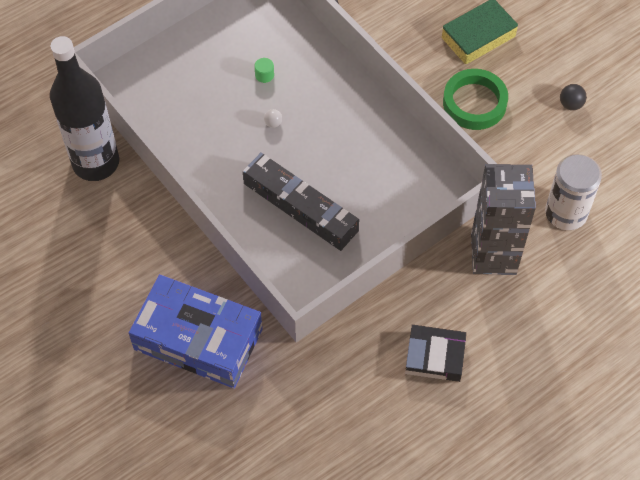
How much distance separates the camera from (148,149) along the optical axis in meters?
1.985

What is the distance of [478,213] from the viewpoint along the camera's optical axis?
1893 millimetres

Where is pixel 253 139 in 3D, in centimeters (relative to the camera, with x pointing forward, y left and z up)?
(207.3, 10.6, 16.1)

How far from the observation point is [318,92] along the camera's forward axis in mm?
2116

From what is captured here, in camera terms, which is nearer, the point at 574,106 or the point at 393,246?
the point at 393,246

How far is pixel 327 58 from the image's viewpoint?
2148 mm

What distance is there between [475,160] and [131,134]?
1.756ft

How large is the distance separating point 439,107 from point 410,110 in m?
0.085

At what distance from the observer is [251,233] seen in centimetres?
199.1

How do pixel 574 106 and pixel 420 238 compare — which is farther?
pixel 574 106

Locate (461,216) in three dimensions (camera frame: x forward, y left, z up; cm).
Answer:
(197.0, -21.5, 3.6)

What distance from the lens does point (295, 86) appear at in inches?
83.52

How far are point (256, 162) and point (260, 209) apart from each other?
0.073m

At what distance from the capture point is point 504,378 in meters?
1.878

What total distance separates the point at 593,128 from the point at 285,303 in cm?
60.4

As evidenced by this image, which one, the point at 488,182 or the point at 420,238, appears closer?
the point at 488,182

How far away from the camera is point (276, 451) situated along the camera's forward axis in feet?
5.993
